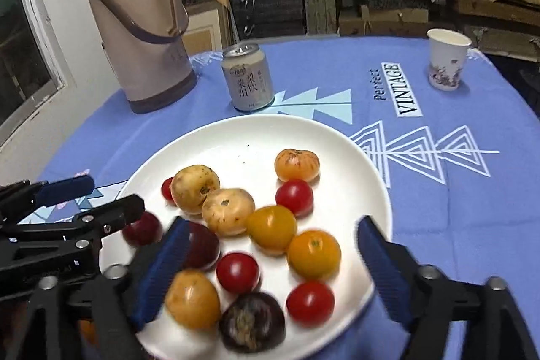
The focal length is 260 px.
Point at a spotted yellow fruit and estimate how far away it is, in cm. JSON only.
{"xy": [194, 188], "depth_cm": 21.5}
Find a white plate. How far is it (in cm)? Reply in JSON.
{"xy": [255, 137], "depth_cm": 29.5}
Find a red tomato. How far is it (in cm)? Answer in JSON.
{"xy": [310, 301], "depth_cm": 13.6}
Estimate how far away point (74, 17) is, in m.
0.971
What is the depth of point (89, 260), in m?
0.089
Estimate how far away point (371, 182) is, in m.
0.202
